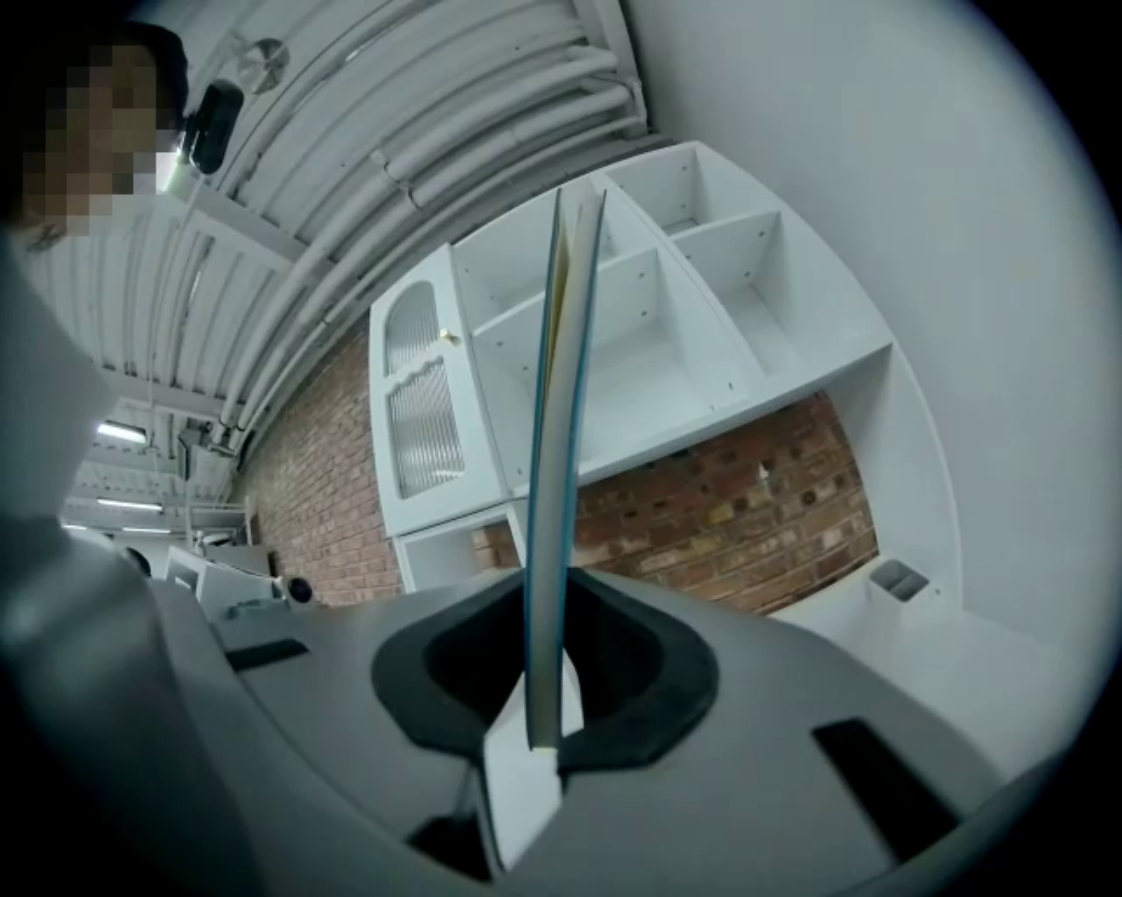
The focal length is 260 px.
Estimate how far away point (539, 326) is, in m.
0.52
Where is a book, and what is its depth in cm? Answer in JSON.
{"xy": [574, 316], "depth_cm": 8.6}
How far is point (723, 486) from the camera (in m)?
0.57
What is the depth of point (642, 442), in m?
0.35
